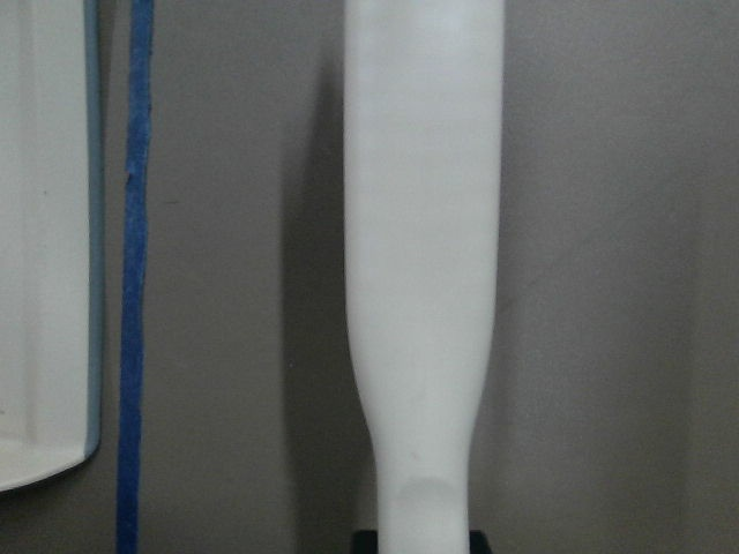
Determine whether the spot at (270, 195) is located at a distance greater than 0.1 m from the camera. Yes
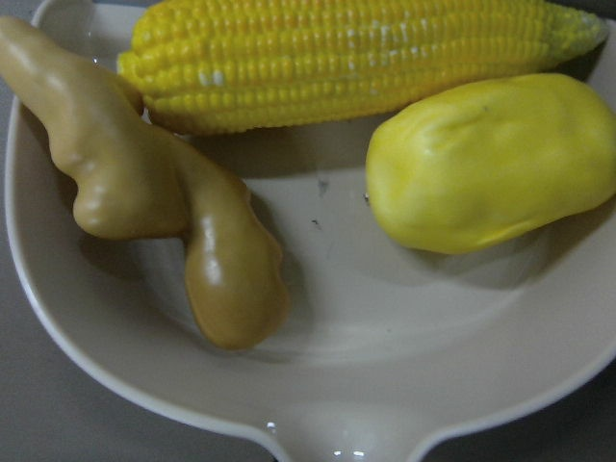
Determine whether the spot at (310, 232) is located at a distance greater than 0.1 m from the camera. Yes
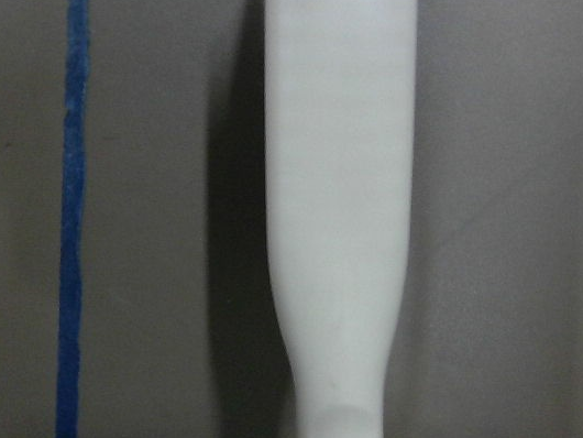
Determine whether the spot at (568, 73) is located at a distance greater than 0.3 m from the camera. No
